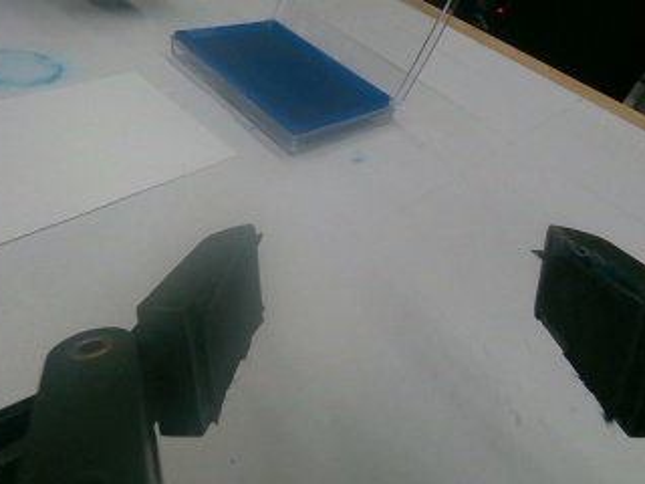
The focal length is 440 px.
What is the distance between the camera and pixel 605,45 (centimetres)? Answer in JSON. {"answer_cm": 141.7}
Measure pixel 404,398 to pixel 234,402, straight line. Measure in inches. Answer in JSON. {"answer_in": 2.4}
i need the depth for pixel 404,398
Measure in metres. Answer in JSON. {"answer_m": 0.161}
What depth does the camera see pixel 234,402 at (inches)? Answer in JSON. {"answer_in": 6.0}
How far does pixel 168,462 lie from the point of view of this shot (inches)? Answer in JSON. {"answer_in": 5.4}
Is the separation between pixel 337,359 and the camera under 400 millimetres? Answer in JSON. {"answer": true}
